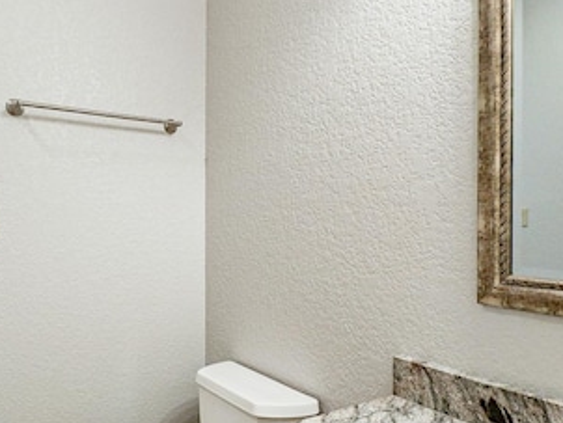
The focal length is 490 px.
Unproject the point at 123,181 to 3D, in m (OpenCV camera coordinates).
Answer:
(-0.57, -0.10, 1.71)

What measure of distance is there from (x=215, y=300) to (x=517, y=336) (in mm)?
1068

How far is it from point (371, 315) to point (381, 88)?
0.55 m

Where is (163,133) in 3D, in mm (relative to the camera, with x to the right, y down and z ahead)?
(-449, -278, 1817)

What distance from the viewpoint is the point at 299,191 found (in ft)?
4.92

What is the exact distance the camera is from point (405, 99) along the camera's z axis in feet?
4.11

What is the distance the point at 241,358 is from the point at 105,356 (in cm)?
49

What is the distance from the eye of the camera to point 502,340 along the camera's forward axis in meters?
1.03

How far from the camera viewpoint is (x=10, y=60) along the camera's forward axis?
1496 millimetres

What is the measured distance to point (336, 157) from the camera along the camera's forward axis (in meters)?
1.40

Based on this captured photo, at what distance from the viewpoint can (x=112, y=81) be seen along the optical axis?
67.7 inches

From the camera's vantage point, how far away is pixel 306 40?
60.2 inches

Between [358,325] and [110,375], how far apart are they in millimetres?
910

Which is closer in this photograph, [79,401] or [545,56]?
[545,56]

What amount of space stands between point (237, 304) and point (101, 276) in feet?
1.62

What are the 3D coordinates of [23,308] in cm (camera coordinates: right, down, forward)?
(-84, 31, 144)

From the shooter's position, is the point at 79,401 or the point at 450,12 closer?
the point at 450,12

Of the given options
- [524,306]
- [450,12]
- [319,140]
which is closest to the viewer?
[524,306]

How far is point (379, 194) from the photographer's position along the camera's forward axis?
4.20 ft

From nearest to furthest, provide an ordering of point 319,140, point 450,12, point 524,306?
point 524,306, point 450,12, point 319,140

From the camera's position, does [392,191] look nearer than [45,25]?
Yes

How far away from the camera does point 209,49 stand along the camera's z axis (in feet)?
6.42

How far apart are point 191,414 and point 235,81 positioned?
1.26 metres
